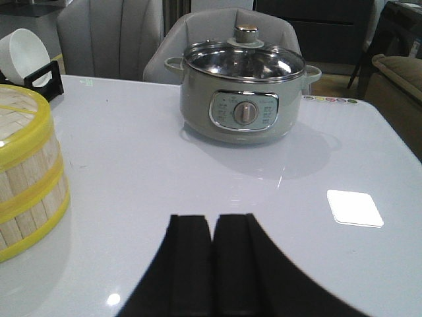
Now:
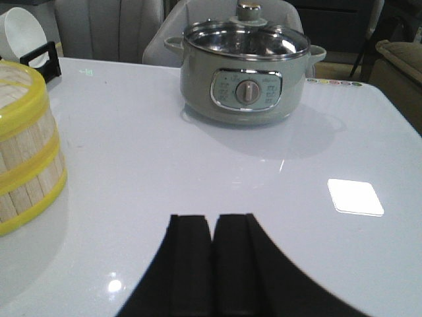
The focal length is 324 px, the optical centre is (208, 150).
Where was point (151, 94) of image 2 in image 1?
[151, 112]
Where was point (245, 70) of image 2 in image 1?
[243, 92]
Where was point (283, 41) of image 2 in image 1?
[280, 62]
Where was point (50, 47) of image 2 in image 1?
[53, 67]
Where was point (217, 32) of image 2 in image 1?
[216, 52]
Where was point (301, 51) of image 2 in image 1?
[297, 73]
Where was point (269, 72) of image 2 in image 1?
[266, 93]
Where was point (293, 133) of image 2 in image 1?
[290, 152]
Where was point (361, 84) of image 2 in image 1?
[356, 101]
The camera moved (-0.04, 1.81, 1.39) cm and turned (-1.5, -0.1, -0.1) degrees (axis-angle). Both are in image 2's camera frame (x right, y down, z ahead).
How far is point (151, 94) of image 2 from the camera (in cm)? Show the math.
Same point in image 1: (151, 112)
Lens distortion: small
Without the rotation = (151, 112) rotated by (1.5, 0.1, 0.1) degrees = (151, 103)
Shift in y = 103 - 94 = 9 px, too small to triangulate
Depth by eye ≈ 71.0 cm
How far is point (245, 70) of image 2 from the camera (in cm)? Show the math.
Same point in image 1: (243, 92)
Lens distortion: small
Without the rotation = (243, 92) rotated by (1.5, 0.1, 0.1) degrees = (244, 83)
Shift in y = 83 - 70 = 13 px
Pixels from centre = 83 - 150 = -67 px
Depth = (focal length * move down - pixels from centre * move ahead) / shift = (324 * 1.81 - (-67) * 1.39) / 13 = (586.44 - (-93.13)) / 13 = 679.57 / 13 = 52.3 cm
